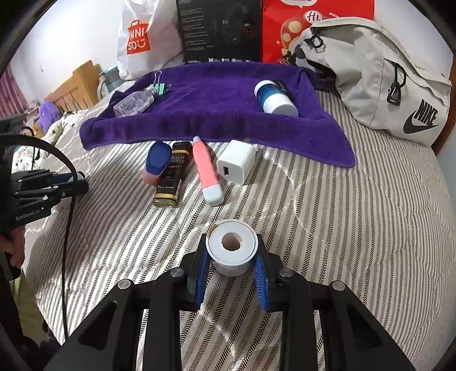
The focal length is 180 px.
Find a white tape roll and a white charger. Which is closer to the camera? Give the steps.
White tape roll: at (231, 245), depth ≈ 10.5 cm
White charger: at (235, 164), depth ≈ 14.1 cm
Comparison: 10.5 < 14.1
Answer: white tape roll
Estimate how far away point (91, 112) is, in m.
0.33
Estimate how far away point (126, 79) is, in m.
0.39
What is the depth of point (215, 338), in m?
0.09
